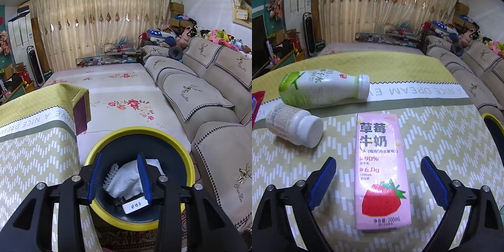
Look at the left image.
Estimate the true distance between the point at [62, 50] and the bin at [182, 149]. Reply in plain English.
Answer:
Approximately 112.7 inches.
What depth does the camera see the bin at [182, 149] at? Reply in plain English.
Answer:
I'd estimate 9.8 inches.
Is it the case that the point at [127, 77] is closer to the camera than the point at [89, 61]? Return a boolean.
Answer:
true
